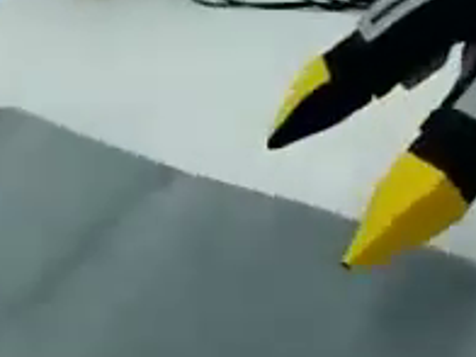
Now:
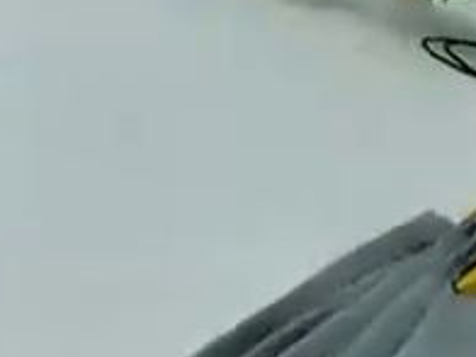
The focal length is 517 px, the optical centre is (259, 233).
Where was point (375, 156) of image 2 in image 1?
[98, 111]
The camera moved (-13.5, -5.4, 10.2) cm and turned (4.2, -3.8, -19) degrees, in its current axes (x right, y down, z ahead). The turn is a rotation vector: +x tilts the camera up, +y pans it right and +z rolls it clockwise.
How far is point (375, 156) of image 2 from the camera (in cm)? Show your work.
In image 1: (98, 111)
Lens distortion: too large to triangulate
Depth ≈ 29.3 cm
